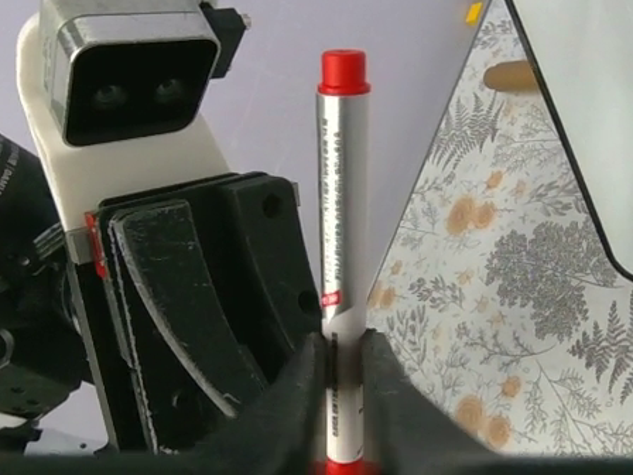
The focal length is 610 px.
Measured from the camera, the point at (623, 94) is 13.9 inches away.
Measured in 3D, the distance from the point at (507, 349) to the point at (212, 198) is 15.6 inches.
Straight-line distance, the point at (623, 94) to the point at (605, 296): 6.4 inches.
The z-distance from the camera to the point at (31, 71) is 7.2 inches.
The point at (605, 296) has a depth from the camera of 17.6 inches.
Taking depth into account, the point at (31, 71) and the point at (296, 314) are 4.1 inches apart.
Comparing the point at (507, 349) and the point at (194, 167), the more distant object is the point at (507, 349).
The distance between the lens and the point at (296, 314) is 7.4 inches.
